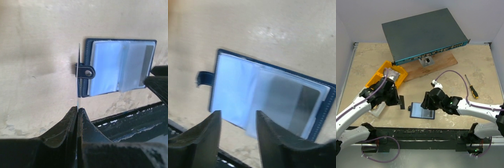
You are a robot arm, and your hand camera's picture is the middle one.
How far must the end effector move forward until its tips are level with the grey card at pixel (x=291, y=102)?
1.1 inches ahead.
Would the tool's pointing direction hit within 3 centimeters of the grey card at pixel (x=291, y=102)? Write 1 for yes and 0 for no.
0
